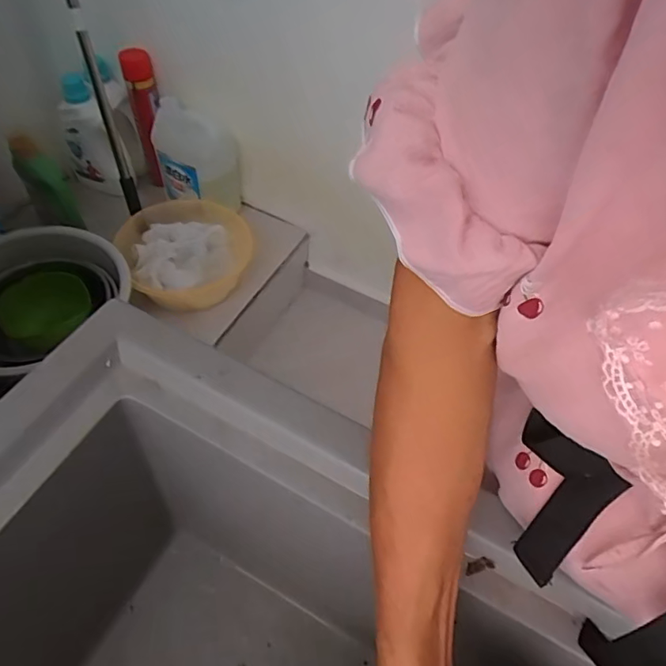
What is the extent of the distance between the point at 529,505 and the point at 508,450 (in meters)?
0.032

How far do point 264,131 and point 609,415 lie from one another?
1.109 meters

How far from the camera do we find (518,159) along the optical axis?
0.165 metres

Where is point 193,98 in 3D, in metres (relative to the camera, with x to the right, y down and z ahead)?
(-0.302, -0.507, 1.084)

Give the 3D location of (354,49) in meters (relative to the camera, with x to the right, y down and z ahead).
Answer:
(0.039, -0.510, 0.901)

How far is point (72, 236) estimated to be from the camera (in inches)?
39.30

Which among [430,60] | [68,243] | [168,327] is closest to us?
[430,60]

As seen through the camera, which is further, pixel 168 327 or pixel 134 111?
pixel 134 111

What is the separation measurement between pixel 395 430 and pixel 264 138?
1061 mm

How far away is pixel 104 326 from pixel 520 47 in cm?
32.4

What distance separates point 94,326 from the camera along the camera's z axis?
36.7 cm

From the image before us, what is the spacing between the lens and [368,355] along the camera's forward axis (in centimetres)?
137.6

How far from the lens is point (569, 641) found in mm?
285

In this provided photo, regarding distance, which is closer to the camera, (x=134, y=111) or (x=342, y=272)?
(x=134, y=111)

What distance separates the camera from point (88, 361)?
35.8 centimetres

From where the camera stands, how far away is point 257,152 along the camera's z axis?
1.163m

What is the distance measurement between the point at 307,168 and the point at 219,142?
208mm

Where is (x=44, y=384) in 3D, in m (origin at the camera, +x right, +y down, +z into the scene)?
(-0.200, 0.035, 0.347)

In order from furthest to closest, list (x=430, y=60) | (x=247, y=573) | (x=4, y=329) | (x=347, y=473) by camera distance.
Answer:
(x=4, y=329) > (x=247, y=573) > (x=347, y=473) > (x=430, y=60)

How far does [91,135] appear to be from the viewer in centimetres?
109.3

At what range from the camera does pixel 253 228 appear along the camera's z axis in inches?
47.40

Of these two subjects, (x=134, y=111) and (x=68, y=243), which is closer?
(x=68, y=243)

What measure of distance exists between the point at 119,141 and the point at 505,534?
115.1 centimetres
